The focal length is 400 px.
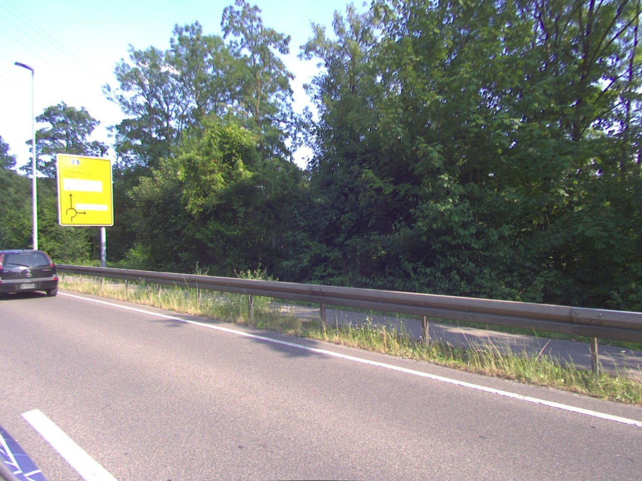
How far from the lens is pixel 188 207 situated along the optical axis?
51.7 ft

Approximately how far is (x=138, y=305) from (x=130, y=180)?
30.4 meters

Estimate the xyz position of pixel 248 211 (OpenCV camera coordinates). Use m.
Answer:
(-2.55, -0.99, 14.10)

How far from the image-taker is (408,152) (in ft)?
33.9

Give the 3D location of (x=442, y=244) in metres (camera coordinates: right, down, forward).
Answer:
(2.84, 0.09, 9.38)

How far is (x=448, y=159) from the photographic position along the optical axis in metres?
8.89

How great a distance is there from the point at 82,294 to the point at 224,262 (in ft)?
20.9

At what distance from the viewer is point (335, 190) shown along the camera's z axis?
1333 centimetres

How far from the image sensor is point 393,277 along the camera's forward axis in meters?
10.1

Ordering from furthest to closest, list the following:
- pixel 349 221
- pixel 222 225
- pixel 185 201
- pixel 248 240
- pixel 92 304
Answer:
pixel 185 201 > pixel 248 240 > pixel 222 225 > pixel 349 221 > pixel 92 304

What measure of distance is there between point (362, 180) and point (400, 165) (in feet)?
4.09

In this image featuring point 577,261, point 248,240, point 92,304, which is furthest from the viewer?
point 248,240

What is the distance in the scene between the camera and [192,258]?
54.0 ft

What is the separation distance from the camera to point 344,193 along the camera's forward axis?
1137 centimetres

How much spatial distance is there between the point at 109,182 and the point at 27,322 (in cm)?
1443

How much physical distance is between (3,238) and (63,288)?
41493 mm

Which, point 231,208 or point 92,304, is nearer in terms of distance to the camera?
point 92,304

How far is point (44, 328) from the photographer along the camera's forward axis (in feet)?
24.0

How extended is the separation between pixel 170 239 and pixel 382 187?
446 inches

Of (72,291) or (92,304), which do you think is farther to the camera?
(92,304)

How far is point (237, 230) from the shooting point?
15021 mm

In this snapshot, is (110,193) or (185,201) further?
(110,193)

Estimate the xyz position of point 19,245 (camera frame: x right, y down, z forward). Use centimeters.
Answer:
(-2644, 43, 3482)
